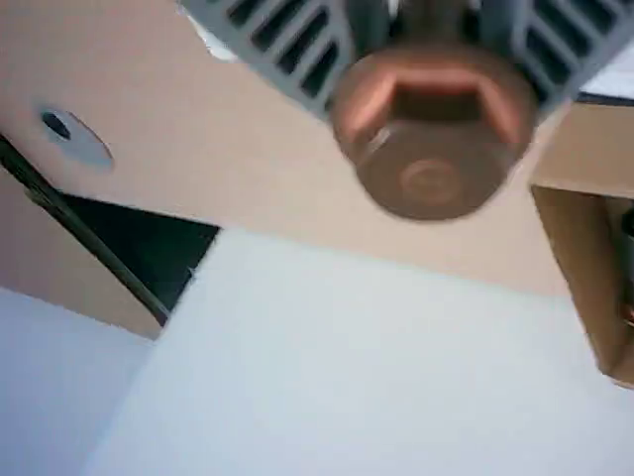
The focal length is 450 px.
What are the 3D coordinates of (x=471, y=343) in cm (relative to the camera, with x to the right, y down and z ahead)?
(13.8, 9.3, 40.1)

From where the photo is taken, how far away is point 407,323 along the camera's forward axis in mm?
420

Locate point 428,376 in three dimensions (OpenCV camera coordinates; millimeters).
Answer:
(97, 119, 389)

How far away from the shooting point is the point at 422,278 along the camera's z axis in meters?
0.449

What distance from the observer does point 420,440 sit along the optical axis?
1.168 feet

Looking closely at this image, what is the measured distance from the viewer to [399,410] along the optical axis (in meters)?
0.372

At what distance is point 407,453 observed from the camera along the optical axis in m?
0.350

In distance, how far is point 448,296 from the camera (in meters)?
0.433

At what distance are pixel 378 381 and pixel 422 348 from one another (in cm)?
5.1

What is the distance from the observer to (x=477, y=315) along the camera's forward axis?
1.364 ft

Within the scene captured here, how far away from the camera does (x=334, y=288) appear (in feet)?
1.474
